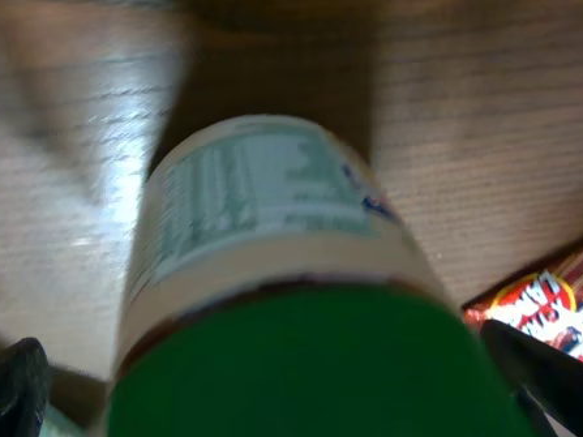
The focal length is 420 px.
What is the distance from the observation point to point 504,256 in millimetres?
159

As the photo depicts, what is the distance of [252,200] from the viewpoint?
73 millimetres

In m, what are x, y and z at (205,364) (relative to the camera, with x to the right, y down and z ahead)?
(-0.011, 0.019, 0.054)

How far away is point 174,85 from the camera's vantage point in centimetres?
9.9

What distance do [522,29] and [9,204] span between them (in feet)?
0.459

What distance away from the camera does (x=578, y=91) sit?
0.400 ft

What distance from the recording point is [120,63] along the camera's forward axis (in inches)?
3.67

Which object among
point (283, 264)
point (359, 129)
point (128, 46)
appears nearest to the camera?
point (283, 264)

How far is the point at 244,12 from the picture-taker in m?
0.092

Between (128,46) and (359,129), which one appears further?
(359,129)

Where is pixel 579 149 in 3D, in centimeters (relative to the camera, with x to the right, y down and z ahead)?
(8.6, -2.1, 13.5)

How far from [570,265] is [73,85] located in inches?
6.65

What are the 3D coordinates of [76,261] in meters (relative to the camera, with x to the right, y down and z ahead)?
(-0.066, 0.013, 0.124)

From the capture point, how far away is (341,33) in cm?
10.0

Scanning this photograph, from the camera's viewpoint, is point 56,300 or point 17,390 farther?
point 56,300

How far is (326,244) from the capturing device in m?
0.065

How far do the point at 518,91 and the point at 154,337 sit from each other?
112 mm

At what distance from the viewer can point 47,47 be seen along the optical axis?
0.288 feet

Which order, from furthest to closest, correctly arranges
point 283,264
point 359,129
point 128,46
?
point 359,129 > point 128,46 > point 283,264

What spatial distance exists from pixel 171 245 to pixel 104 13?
0.179 ft

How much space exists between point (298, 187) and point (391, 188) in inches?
2.42

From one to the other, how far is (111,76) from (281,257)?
0.064 metres
